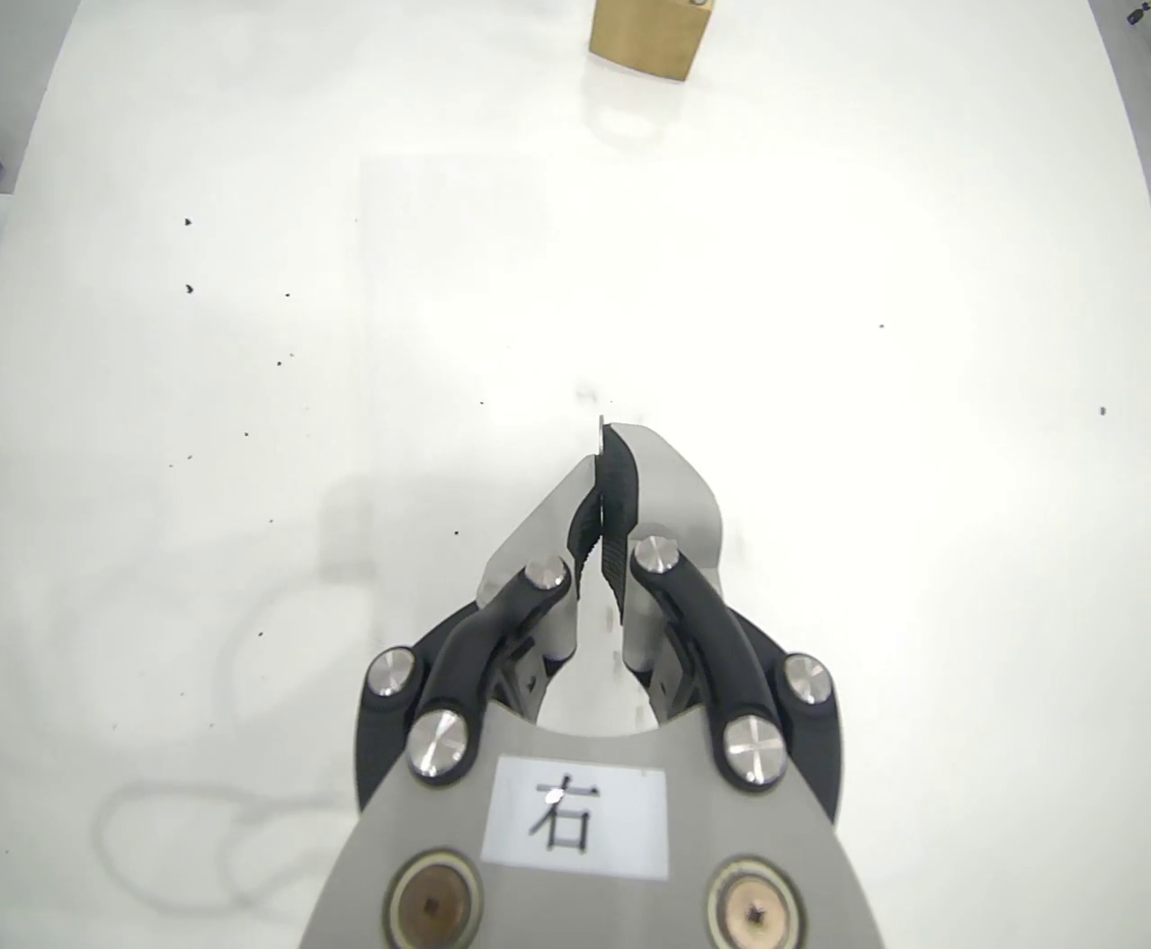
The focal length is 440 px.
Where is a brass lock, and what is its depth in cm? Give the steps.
Pixel: (647, 37)
Edge pixels: (592, 23), (701, 41)
Size in the image = √((701 - 592)² + (41 - 23)²) = 110 px
Actual size ≈ 4.5 cm
Depth = focal length · actual size / size in the image = 440 · 4.5 / 110 = 18.0 cm
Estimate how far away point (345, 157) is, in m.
0.164
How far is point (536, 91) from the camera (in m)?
0.175
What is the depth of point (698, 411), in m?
0.167
